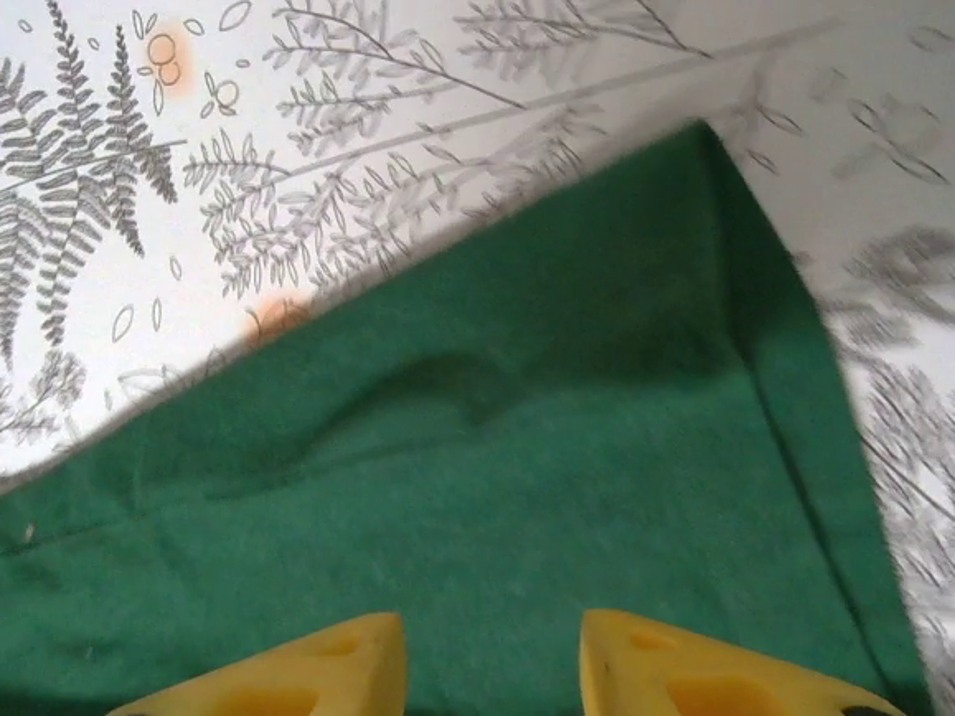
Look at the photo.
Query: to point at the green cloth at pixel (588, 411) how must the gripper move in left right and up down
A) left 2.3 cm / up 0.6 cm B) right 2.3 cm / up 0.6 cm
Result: B)
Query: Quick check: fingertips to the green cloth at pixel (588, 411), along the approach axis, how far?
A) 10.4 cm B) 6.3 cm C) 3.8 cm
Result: B)
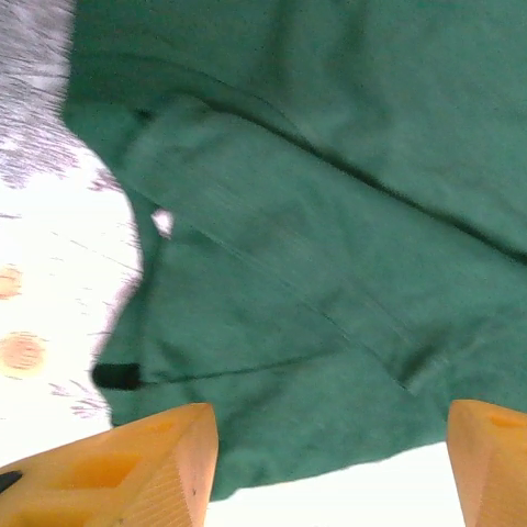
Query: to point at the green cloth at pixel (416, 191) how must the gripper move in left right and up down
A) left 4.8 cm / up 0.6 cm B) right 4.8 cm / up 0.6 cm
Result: B)
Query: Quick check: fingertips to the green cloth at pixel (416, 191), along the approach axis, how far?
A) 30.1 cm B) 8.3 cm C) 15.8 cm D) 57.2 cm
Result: C)
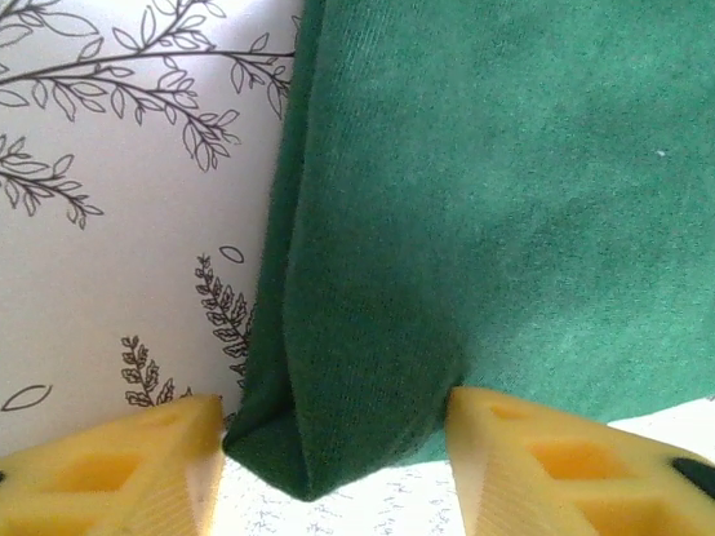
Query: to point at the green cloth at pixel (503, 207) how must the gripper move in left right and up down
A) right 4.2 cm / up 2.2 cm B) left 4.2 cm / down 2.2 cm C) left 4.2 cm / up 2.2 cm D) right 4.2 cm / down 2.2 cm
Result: A)
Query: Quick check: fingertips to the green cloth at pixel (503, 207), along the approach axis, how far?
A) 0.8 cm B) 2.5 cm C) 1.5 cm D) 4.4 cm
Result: D)
